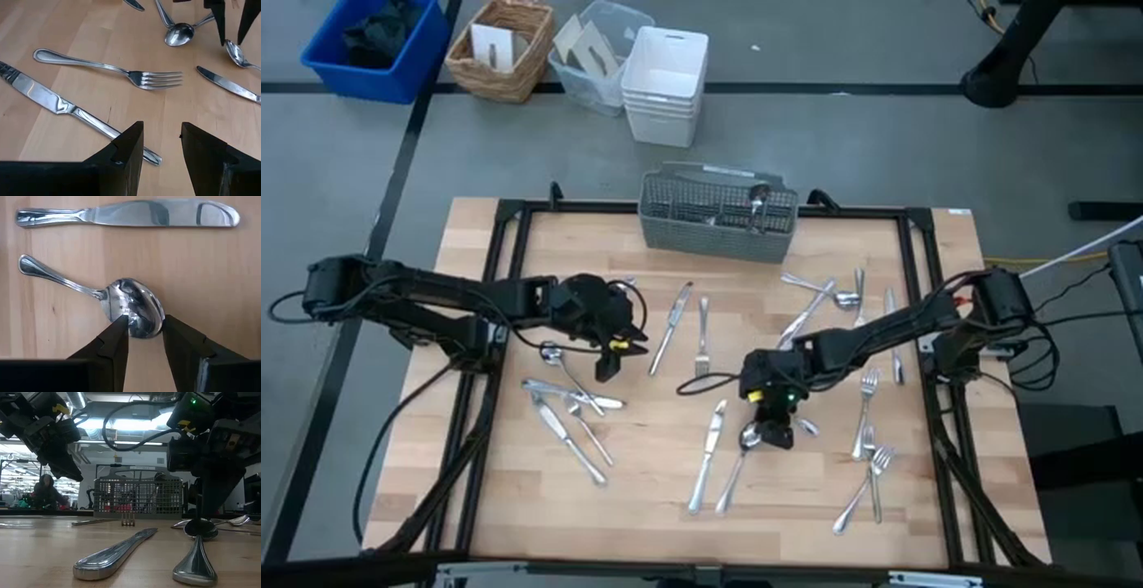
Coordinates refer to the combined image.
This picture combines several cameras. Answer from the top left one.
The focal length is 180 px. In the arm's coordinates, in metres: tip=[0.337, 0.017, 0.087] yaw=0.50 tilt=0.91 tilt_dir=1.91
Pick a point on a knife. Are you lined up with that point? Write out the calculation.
Knife: at (69, 106)
Going straight down, the gripper lands at: (134, 162)
Gap right in the picture ≈ -0.075 m
Gap up in the picture ≈ 0.056 m
Picture right, in the arm's axes = (cos(yaw), sin(yaw)) = (cos(0.50), sin(0.50)) = (0.878, 0.479)
Picture up, in the arm's axes = (-sin(yaw), cos(yaw)) = (-0.479, 0.878)
Move = gap right × picture right + gap up × picture up = -0.075 × (0.878, 0.479) + 0.056 × (-0.479, 0.878) = (-0.093, 0.013) m
Target = tip + move = (0.337, 0.017) + (-0.093, 0.013) = (0.244, 0.030) m
Length of the move = √((-0.093)² + 0.013²) = 0.094 m
Lined up (within 0.02 m)? 0.094 ≥ 0.02, so no
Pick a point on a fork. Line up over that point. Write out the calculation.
Fork: at (107, 68)
Going straight down, the gripper lands at: (134, 162)
Gap right in the picture ≈ -0.039 m
Gap up in the picture ≈ 0.115 m
Picture right, in the arm's axes = (cos(yaw), sin(yaw)) = (cos(0.50), sin(0.50)) = (0.878, 0.479)
Picture up, in the arm's axes = (-sin(yaw), cos(yaw)) = (-0.479, 0.878)
Move = gap right × picture right + gap up × picture up = -0.039 × (0.878, 0.479) + 0.115 × (-0.479, 0.878) = (-0.089, 0.082) m
Target = tip + move = (0.337, 0.017) + (-0.089, 0.082) = (0.248, 0.099) m
Length of the move = √((-0.089)² + 0.082²) = 0.121 m
Lined up already (within 0.02 m)? 0.121 ≥ 0.02, so no
